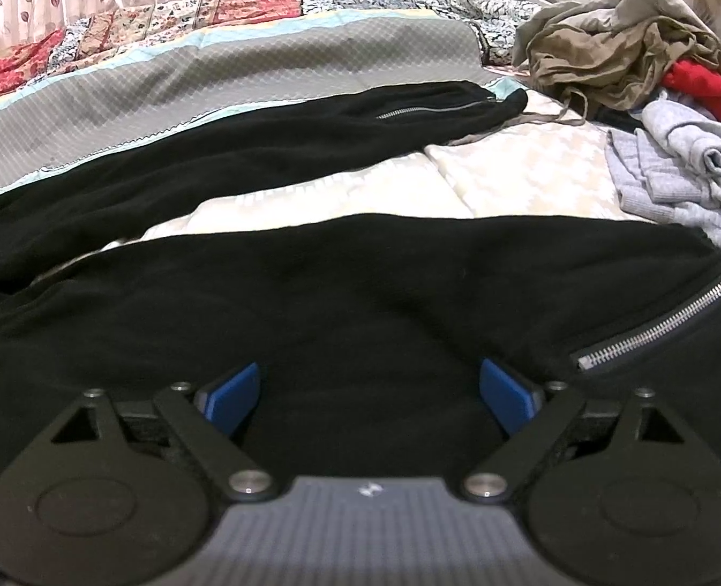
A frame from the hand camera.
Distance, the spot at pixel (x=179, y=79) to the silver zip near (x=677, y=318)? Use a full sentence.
Measured point to point, the spot at pixel (x=179, y=79) and the silver zip near (x=677, y=318) are 0.646 m apart.
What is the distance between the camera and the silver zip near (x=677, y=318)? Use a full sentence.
The silver zip near (x=677, y=318) appears at a camera distance of 0.142 m.
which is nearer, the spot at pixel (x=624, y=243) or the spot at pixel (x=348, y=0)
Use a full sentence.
Of the spot at pixel (x=348, y=0) and the spot at pixel (x=624, y=243), the one nearer the lens is the spot at pixel (x=624, y=243).
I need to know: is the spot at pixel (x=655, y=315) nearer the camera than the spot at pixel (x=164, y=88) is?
Yep
